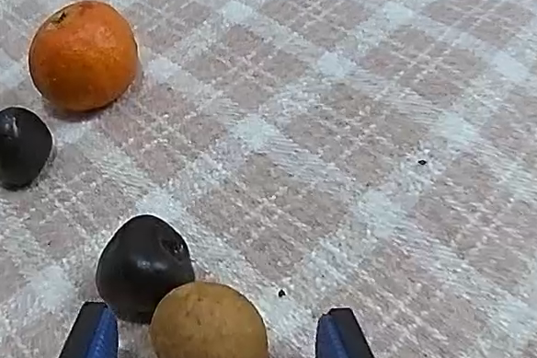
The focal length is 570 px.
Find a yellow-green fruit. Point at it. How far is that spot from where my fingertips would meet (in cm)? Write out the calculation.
Where the fingertips would meet: pixel (215, 334), depth: about 12.9 cm
Yellow-green fruit: pixel (208, 337), depth: about 11.8 cm
Forward = object depth - fingertip depth = 11.8 - 12.9 = -1.1 cm
Right of the fingertips: about -0.2 cm
Down from the fingertips: about -0.2 cm
Straight-line distance = sqrt(forward^2 + right^2 + down^2) = sqrt((-1.1)^2 + (-0.2)^2 + (-0.2)^2) = 1.1 cm
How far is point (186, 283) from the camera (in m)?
0.129
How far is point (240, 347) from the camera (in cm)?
11.8
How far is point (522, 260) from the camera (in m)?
0.135
